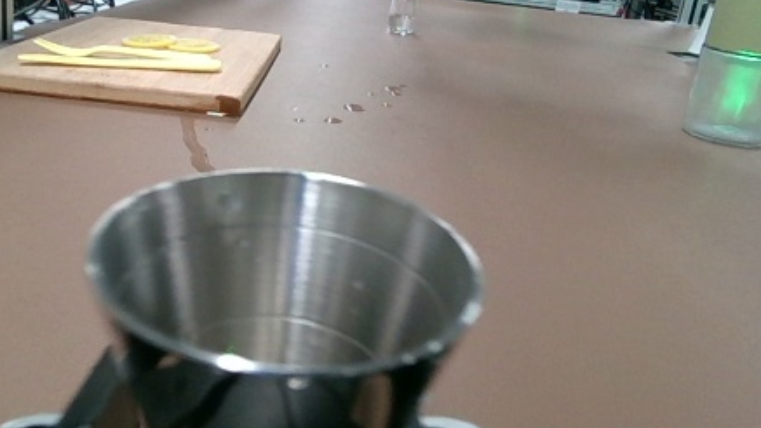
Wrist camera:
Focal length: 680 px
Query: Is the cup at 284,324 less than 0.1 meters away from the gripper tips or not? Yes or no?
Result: yes
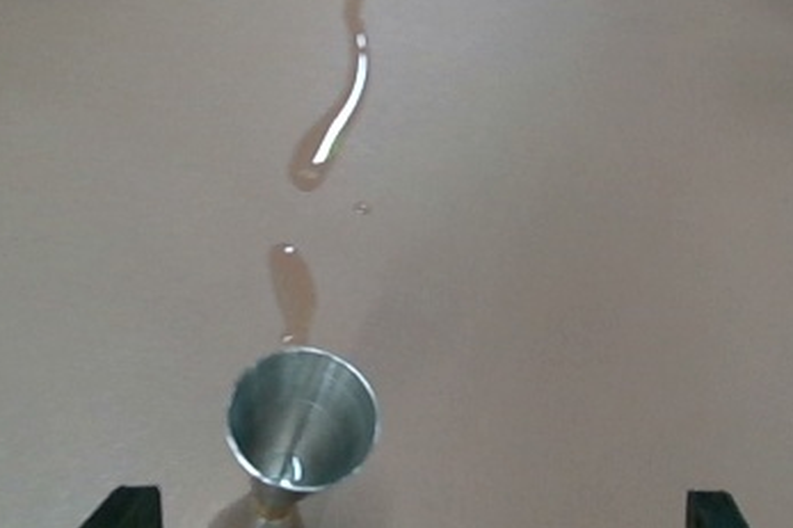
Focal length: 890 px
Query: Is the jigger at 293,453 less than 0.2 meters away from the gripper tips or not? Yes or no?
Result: yes
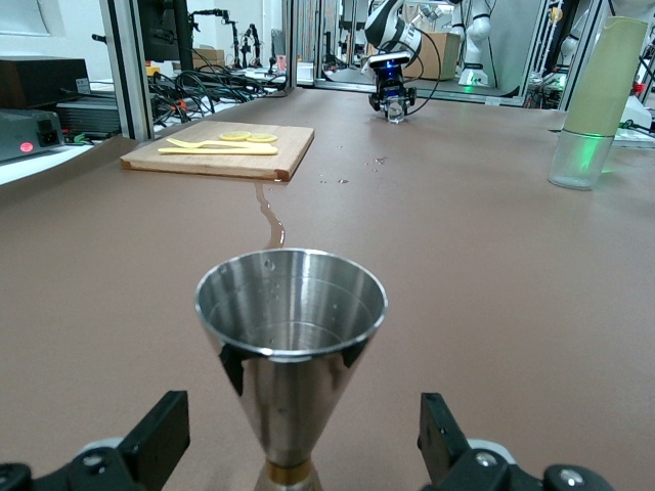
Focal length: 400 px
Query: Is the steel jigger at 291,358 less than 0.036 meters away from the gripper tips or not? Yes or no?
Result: no
